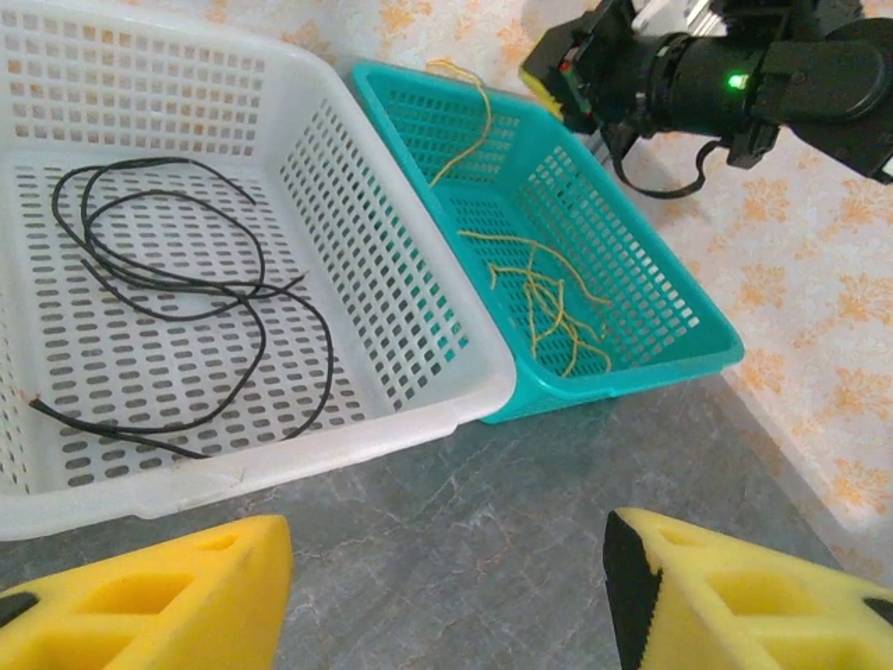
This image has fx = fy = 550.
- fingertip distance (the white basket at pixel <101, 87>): 17in
